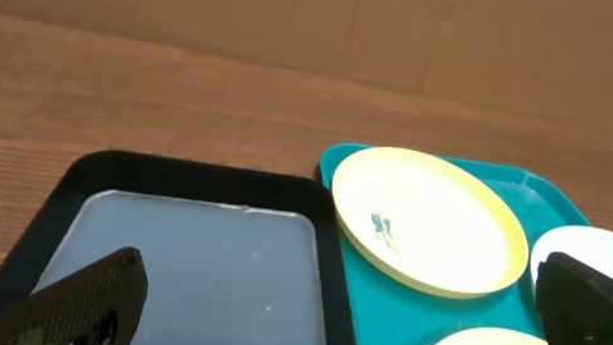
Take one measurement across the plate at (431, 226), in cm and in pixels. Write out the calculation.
Real span ≈ 18.0 cm
Edge pixels: (334, 177), (522, 271)
Apparent span = √((522 − 334)² + (271 − 177)²) = 210 px
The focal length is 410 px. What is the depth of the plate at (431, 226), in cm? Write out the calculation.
Depth = focal length × real span / apparent span = 410 × 18.0 / 210 = 35.1 cm
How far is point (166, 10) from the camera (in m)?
0.545
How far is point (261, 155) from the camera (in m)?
0.409
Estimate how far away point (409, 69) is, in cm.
65.1
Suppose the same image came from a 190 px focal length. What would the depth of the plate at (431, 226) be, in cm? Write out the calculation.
Depth = focal length × real span / apparent span = 190 × 18.0 / 210 = 16.3 cm
